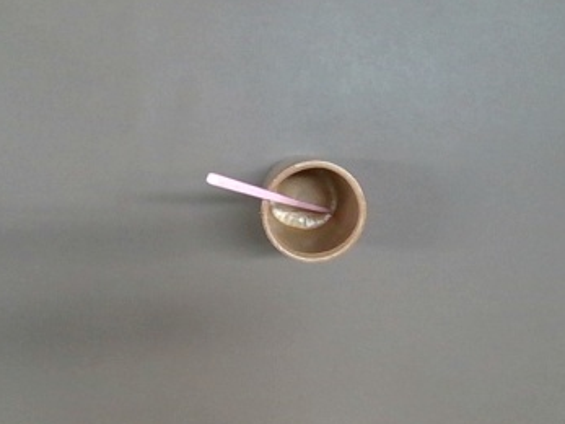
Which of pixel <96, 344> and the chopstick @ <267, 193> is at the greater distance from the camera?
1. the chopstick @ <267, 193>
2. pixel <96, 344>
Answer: 2. pixel <96, 344>
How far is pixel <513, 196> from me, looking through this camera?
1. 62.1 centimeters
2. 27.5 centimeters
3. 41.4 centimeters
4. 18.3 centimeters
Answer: 1. 62.1 centimeters
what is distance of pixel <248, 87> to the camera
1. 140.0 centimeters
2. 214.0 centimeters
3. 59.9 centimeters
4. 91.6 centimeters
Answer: 3. 59.9 centimeters
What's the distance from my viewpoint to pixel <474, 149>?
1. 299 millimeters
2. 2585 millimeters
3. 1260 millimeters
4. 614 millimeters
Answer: 4. 614 millimeters
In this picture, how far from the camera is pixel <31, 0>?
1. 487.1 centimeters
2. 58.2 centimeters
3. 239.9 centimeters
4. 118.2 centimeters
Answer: 2. 58.2 centimeters
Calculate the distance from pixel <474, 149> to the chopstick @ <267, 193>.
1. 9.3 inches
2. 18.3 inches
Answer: 1. 9.3 inches
